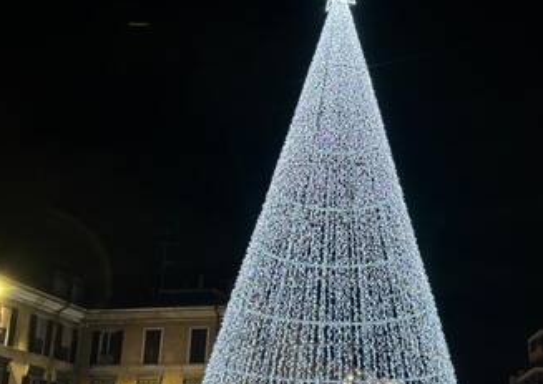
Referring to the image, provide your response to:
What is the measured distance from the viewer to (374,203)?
44.6 ft

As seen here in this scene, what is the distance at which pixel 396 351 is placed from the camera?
12.7 meters

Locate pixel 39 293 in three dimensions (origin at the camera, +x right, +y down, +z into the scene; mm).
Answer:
(-12906, 5708, 40666)

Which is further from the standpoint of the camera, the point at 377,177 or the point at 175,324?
the point at 175,324

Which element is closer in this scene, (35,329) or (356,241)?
(356,241)

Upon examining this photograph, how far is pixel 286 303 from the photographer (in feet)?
46.2

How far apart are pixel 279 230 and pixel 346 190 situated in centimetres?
154

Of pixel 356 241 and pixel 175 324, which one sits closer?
pixel 356 241

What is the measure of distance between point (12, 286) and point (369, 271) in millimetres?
29573

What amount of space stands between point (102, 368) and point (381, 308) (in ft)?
112

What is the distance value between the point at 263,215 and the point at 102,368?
3330 cm

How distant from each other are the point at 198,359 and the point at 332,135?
104 ft

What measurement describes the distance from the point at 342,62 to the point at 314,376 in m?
6.52

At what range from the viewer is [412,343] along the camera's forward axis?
12.5 m

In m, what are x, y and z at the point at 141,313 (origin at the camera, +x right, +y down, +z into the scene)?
(-7.95, 7.52, 44.29)

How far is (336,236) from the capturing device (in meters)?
13.8

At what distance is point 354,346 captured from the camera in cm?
1328

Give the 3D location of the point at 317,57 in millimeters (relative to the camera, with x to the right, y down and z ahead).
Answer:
(950, -2680, 14383)

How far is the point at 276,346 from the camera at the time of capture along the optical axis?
13.8 metres

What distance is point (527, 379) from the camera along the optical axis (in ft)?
220

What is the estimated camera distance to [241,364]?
44.1 feet
